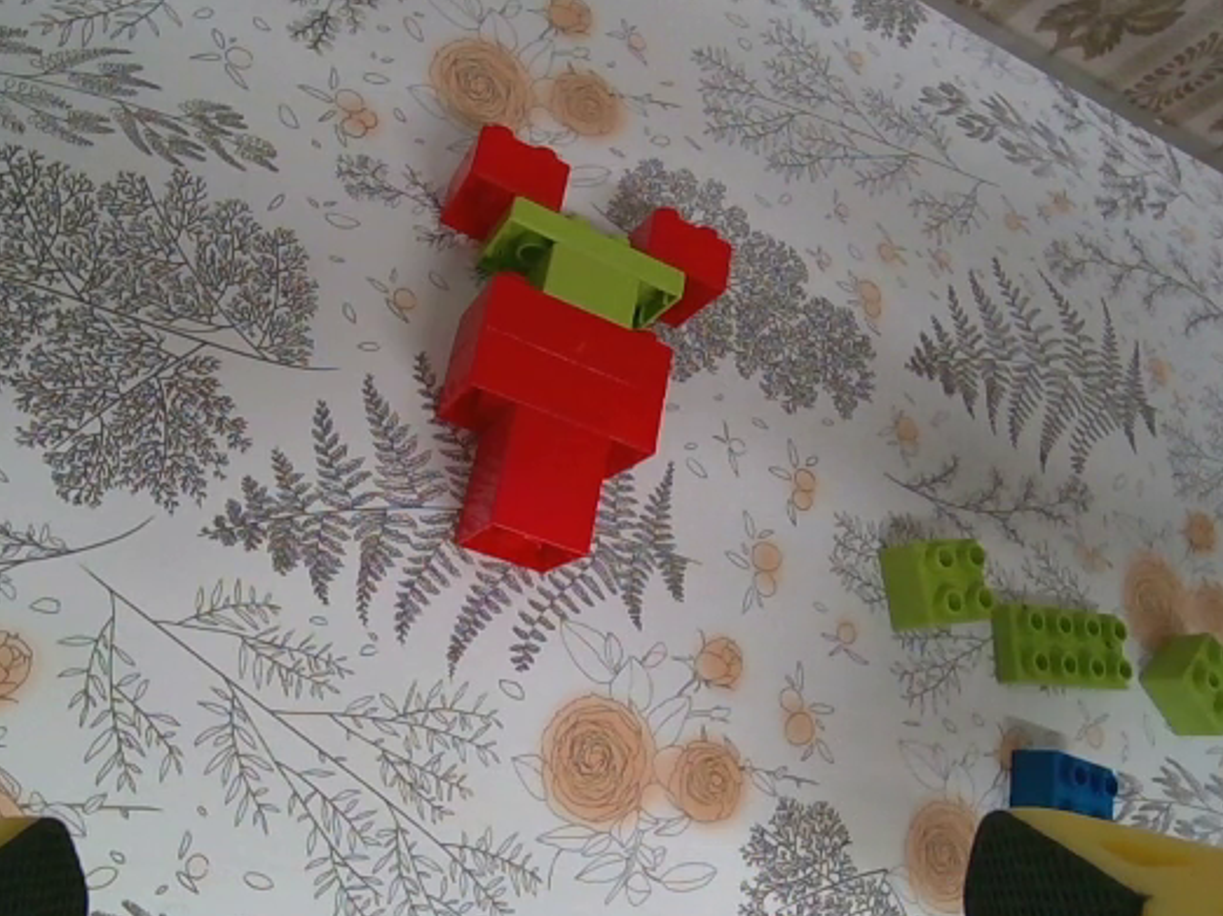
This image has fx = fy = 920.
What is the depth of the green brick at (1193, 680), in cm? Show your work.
Physical size ≈ 4.2 cm
Opposite edges: (1193, 636), (1193, 734)
Apparent size = 734 − 636 = 98 px
Distance = focal length × physical size ÷ apparent size = 920 × 4.2 ÷ 98 = 39.4 cm
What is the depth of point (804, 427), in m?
0.351
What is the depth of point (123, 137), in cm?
27.4
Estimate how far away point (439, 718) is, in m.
0.272
